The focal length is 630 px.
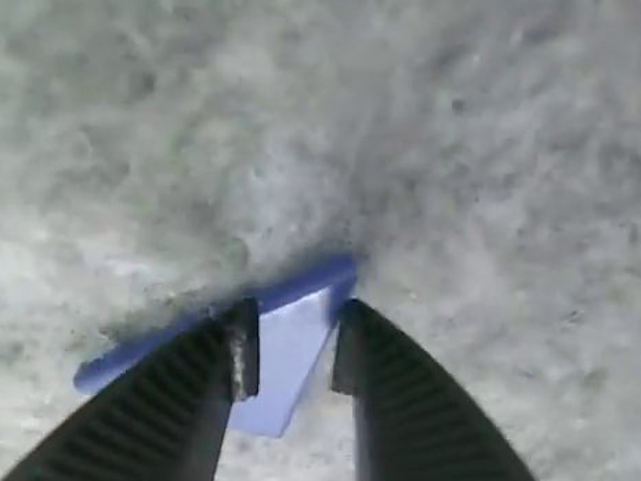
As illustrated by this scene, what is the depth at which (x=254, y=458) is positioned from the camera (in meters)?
0.158

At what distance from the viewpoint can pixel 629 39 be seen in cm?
10.2

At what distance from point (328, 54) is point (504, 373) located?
82mm

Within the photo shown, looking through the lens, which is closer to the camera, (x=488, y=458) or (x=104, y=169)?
(x=488, y=458)

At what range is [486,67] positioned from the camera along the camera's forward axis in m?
0.104

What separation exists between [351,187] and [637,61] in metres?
0.051

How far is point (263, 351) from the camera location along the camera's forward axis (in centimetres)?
12.7

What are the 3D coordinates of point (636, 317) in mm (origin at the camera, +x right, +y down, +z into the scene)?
(64, 15, 134)

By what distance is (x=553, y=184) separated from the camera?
0.117 m

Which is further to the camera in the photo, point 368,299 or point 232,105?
point 368,299

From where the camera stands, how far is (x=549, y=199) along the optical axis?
119 millimetres

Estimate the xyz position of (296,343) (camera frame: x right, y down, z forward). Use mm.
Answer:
(-5, 20, 126)

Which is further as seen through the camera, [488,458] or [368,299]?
[368,299]

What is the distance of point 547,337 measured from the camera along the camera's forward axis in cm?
13.8

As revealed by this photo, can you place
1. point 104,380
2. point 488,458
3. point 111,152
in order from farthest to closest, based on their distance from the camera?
point 104,380
point 111,152
point 488,458

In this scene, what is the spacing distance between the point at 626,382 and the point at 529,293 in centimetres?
3.5

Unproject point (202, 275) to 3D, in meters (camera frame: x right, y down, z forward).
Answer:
(-0.024, 0.007, 0.128)

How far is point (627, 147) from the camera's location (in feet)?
0.370

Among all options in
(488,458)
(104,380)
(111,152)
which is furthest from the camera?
(104,380)

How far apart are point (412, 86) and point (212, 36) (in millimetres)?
34

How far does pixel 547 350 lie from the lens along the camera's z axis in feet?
0.458
